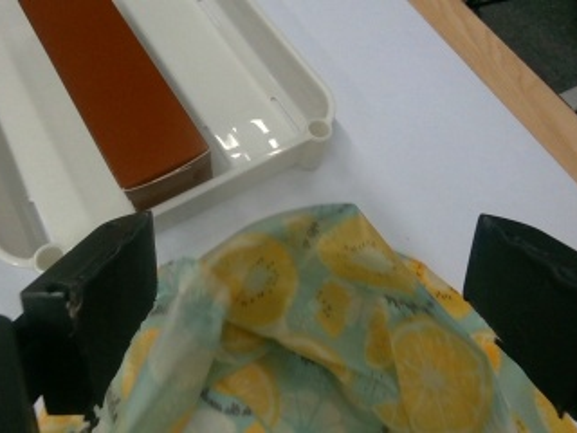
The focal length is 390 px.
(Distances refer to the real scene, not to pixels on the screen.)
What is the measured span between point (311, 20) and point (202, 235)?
0.209 meters

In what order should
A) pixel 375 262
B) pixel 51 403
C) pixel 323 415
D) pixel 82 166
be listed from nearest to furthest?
pixel 51 403
pixel 375 262
pixel 323 415
pixel 82 166

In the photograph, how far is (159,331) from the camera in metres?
0.135

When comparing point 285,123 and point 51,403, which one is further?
point 285,123

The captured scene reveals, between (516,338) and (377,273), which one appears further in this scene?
(377,273)

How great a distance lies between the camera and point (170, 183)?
196 mm

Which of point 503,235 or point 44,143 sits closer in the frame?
point 503,235

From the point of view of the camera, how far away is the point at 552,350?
71 mm

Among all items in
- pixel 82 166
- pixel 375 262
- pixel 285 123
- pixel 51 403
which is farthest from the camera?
pixel 285 123

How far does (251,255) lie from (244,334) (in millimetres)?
70

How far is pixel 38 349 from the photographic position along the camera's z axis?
2.43 inches

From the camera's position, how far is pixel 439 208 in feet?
0.901

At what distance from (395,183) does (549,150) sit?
0.154 metres

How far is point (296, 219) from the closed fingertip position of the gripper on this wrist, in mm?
57

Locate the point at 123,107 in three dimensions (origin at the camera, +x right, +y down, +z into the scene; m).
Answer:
(-0.086, -0.057, 0.200)

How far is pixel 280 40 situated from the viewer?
0.852 feet

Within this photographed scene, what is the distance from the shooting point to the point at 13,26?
0.280 meters

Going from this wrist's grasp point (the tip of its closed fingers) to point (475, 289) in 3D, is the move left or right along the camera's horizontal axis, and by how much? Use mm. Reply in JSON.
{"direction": "right", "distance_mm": 39}

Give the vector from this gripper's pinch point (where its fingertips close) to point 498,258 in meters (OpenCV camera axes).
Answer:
(0.040, 0.002, -0.029)

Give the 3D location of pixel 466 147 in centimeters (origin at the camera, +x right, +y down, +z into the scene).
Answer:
(13.3, -5.2, 29.8)

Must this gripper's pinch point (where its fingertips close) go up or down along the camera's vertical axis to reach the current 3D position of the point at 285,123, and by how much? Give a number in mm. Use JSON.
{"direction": "up", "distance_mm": 72}

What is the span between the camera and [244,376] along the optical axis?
0.680ft

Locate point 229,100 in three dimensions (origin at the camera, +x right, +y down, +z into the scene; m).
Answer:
(-0.042, -0.084, 0.280)

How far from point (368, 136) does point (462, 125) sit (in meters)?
0.077

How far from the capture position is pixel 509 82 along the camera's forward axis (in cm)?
35.8

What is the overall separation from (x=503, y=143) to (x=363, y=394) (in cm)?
22.1

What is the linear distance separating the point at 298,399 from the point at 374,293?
69 millimetres
